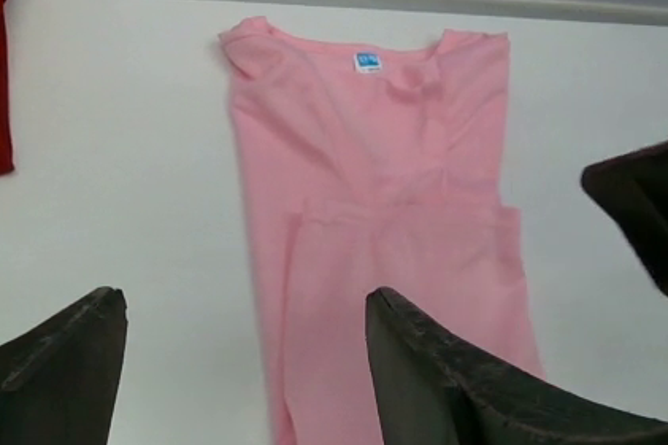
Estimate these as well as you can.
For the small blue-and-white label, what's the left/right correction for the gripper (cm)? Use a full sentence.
The left/right gap between the gripper fingers and the small blue-and-white label measures 9.2 centimetres to the right.
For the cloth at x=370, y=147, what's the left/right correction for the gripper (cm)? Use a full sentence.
The left/right gap between the gripper fingers and the cloth at x=370, y=147 measures 8.8 centimetres to the right.
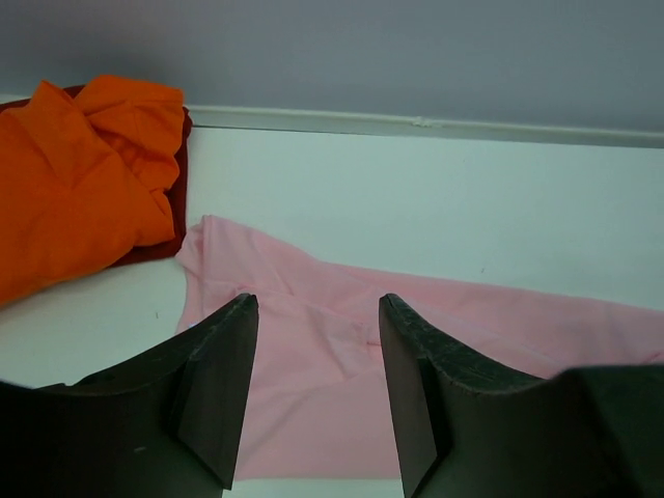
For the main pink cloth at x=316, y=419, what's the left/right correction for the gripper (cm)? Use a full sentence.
The left/right gap between the gripper fingers and the main pink cloth measures 1.1 centimetres to the left.
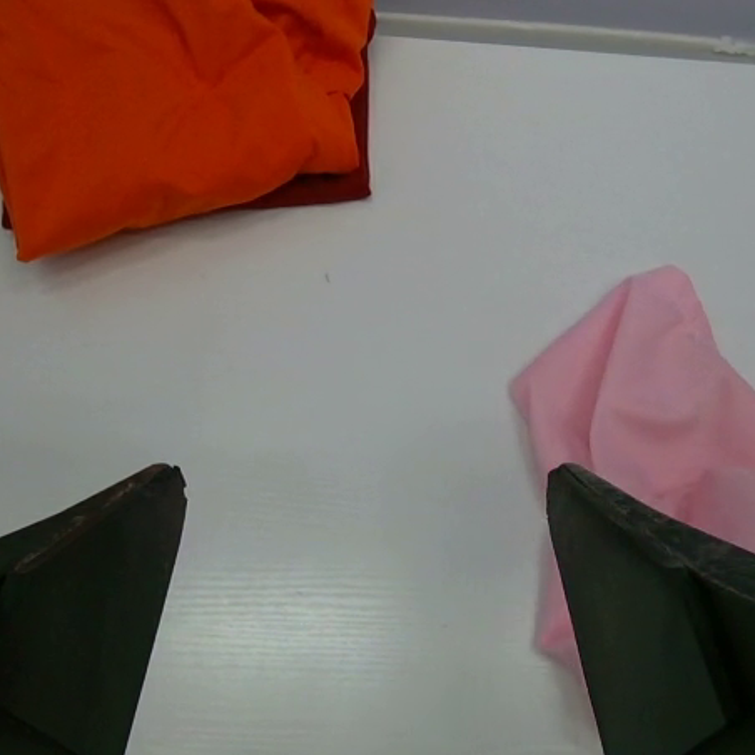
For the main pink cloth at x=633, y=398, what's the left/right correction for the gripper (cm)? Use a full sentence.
The left/right gap between the gripper fingers and the main pink cloth measures 15.2 centimetres to the right.
